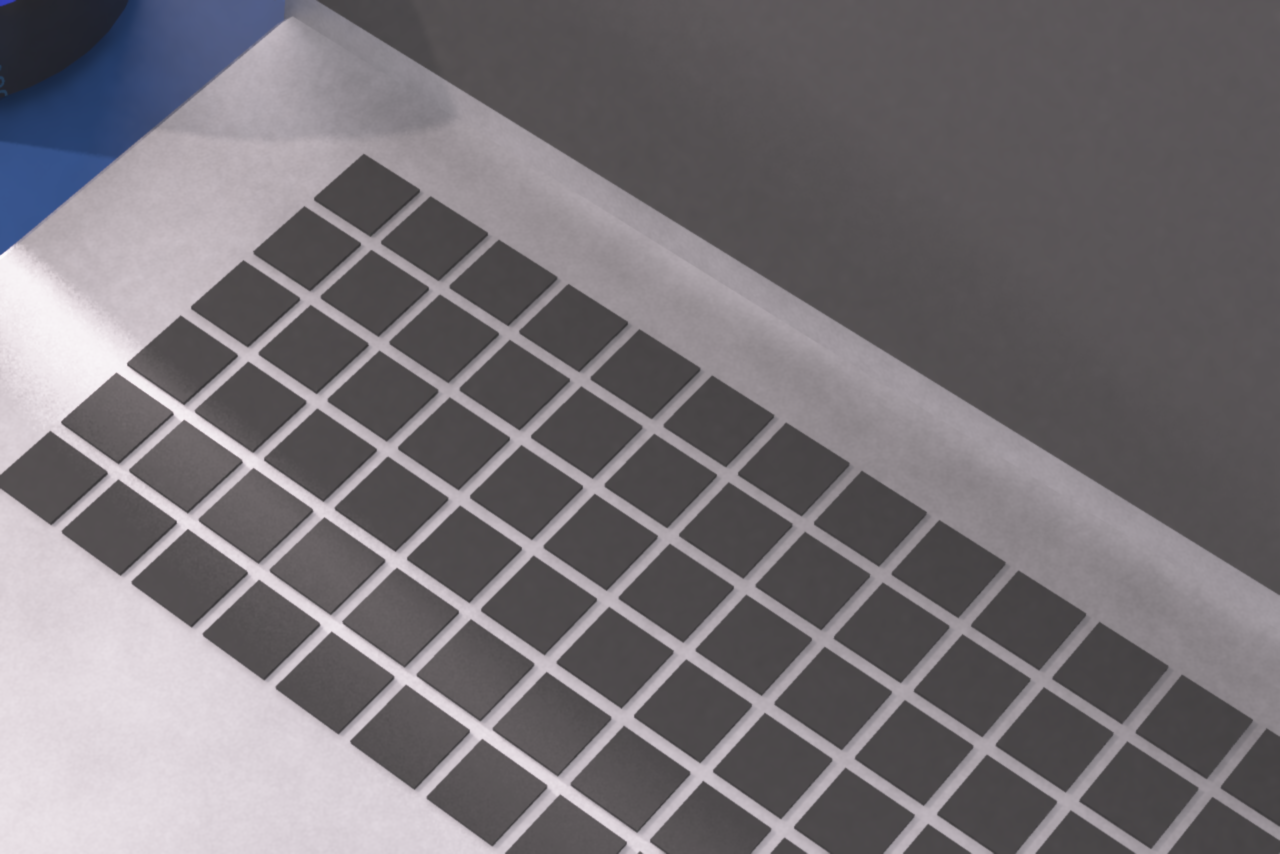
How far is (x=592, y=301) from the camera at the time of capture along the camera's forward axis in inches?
25.91

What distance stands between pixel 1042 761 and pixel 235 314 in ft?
0.627

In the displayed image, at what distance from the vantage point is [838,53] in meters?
0.607

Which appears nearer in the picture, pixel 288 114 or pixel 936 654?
pixel 936 654

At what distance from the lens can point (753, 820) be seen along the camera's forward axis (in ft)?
1.923

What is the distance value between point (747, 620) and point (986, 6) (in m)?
0.127

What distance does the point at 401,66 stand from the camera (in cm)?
69.2

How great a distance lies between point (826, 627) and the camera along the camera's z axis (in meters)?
0.613

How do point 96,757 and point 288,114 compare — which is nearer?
point 96,757

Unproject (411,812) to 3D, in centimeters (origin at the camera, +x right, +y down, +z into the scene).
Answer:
(-4.2, 7.2, 58.8)

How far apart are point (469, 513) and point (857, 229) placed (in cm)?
9.5

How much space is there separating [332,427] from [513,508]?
4.2cm

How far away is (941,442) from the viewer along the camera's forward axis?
0.639 metres

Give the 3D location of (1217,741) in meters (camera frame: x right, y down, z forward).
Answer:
(0.109, 0.059, 0.597)

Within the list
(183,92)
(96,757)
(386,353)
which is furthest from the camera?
(183,92)

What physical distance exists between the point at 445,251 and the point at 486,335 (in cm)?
2.4

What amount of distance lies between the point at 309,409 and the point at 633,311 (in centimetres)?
7.1

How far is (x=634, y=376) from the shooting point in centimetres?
64.7

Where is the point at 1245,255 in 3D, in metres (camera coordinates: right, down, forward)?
(0.109, -0.031, 0.569)

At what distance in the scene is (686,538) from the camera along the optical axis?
0.623m

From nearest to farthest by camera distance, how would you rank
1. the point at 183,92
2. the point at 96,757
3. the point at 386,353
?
the point at 96,757 < the point at 386,353 < the point at 183,92

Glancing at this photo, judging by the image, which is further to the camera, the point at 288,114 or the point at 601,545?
the point at 288,114

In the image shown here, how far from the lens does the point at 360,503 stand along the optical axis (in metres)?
0.628
